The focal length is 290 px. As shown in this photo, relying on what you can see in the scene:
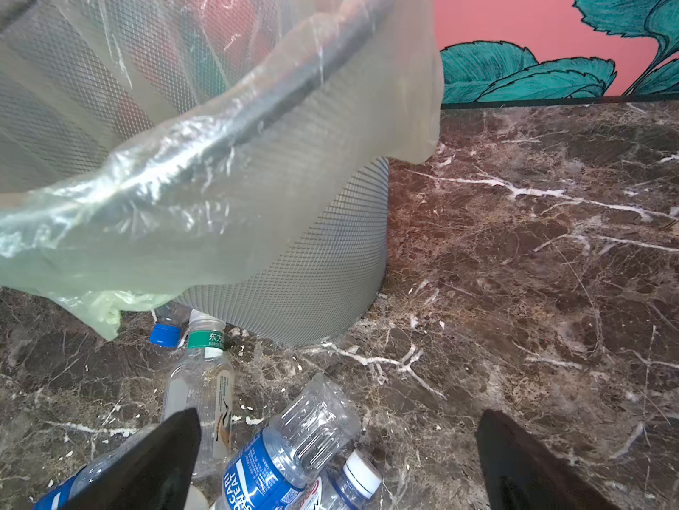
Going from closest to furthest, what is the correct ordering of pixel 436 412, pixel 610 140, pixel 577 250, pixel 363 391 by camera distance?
1. pixel 436 412
2. pixel 363 391
3. pixel 577 250
4. pixel 610 140

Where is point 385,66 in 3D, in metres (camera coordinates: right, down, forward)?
(0.017, -0.065, 0.107)

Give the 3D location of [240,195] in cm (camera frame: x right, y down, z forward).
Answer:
(-3.1, -1.7, 9.0)

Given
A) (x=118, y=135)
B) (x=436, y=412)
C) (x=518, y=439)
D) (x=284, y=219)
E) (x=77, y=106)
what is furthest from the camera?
(x=436, y=412)

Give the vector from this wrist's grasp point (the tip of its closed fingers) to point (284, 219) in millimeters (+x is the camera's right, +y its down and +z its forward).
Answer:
(-17, -65, 10)

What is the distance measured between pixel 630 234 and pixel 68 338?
0.743 metres

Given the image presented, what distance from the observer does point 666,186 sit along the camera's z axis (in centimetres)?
33.5

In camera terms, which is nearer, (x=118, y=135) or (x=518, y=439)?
(x=518, y=439)

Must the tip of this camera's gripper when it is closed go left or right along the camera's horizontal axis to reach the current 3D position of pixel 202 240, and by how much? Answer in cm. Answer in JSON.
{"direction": "left", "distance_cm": 4.2}

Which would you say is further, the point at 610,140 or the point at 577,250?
the point at 610,140

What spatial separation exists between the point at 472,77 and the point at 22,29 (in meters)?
0.503

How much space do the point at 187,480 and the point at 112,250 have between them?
7.0 cm

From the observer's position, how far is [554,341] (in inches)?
11.43

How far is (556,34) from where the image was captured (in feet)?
1.274

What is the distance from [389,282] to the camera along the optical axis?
1.163 ft

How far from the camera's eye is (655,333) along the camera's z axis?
27.6cm

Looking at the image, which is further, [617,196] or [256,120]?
[617,196]

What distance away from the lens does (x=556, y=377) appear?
0.908 feet

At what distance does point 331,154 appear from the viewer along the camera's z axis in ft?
0.338

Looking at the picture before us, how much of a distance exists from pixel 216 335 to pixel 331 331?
0.443 feet

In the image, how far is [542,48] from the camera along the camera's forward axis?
1.327 feet

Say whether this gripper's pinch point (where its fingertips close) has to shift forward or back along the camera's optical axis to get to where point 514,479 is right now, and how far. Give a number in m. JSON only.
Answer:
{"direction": "back", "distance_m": 0.022}

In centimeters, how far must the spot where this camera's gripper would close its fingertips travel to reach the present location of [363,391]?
23.0

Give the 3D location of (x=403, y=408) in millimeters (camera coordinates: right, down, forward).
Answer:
(66, 148, 291)

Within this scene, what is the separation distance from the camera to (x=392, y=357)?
31.4cm

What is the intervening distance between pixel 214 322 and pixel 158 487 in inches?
11.07

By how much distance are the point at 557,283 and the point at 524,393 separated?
119mm
